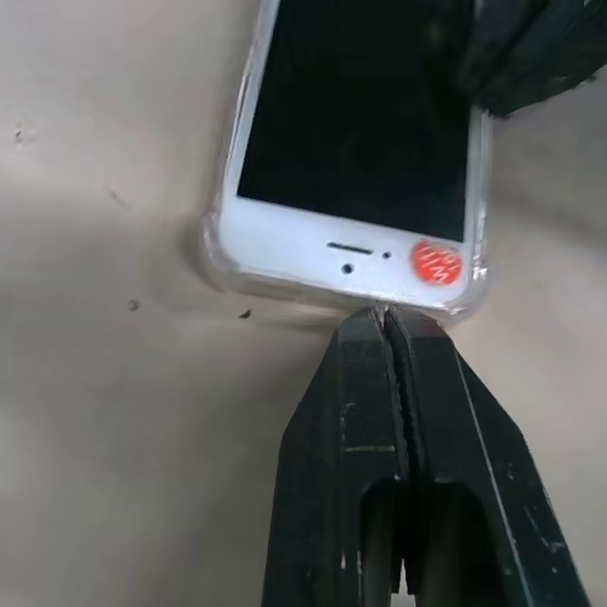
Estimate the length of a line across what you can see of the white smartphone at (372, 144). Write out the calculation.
Physical size ≈ 5.7 cm
Endpoints: (234, 121), (484, 163)
Size in pixels = √((484 − 234)² + (163 − 121)²) = 254 px
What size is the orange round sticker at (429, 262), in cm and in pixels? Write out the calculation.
Physical size ≈ 1.1 cm
Endpoints: (411, 257), (460, 271)
Size in pixels = √((460 − 411)² + (271 − 257)²) = 51 px
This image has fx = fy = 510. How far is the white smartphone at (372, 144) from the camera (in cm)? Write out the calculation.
Depth = focal length × physical size ÷ size in pixels = 510 × 5.7 ÷ 254 = 11.4 cm
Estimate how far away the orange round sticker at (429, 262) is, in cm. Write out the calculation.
Depth = focal length × physical size ÷ size in pixels = 510 × 1.1 ÷ 51 = 11.0 cm
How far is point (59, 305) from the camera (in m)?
0.095
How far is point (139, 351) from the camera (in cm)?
9.6
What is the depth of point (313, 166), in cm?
10.7
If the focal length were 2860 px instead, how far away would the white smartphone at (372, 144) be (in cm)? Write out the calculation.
Depth = focal length × physical size ÷ size in pixels = 2860 × 5.7 ÷ 254 = 64.2 cm
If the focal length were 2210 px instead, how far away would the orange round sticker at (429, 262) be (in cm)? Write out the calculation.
Depth = focal length × physical size ÷ size in pixels = 2210 × 1.1 ÷ 51 = 47.7 cm
